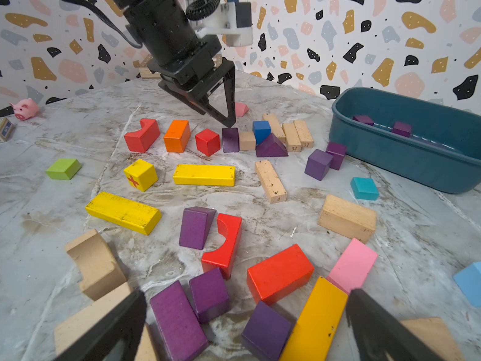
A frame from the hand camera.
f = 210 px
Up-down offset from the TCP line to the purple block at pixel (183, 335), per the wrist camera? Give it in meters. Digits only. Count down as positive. +0.093
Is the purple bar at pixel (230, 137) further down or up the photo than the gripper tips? Up
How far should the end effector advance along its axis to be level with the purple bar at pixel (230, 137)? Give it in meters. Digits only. 0.300
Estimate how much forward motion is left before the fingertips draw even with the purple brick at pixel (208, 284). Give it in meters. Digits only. 0.064
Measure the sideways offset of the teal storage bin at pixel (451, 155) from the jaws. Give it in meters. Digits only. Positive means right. +0.266
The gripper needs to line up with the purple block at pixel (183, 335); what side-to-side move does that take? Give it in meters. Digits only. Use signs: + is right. -0.054
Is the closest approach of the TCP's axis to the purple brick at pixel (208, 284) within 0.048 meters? No
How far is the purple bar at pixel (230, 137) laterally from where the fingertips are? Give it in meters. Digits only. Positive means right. -0.034
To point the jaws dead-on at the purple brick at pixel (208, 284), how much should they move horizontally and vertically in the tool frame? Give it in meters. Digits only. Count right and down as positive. -0.037, +0.070
